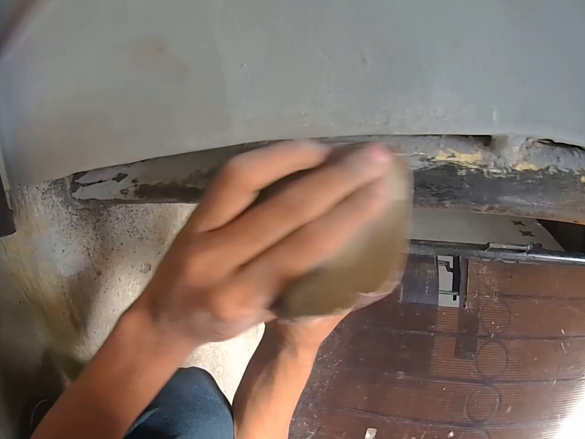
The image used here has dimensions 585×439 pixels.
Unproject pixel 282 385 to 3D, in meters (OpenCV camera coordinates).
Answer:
(-0.003, 0.132, 0.216)

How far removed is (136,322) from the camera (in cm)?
16.3

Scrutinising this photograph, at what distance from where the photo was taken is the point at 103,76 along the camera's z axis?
12.8cm

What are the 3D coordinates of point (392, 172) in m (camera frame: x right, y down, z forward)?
(0.047, -0.022, 0.134)

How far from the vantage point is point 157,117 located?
12.6 cm

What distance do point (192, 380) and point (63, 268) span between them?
0.580 ft

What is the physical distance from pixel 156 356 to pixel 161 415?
9.7cm

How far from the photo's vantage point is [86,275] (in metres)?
0.265

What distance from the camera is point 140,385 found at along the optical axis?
15.3cm

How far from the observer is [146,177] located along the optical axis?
195mm

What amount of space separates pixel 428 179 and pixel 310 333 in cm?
12.0

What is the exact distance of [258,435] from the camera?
0.734ft

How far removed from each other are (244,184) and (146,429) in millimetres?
233

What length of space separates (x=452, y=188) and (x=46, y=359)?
1.961ft

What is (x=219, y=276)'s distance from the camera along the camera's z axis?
124 mm

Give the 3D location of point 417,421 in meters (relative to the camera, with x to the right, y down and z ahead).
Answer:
(0.327, 0.460, 0.557)

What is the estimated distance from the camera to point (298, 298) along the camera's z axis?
134 mm
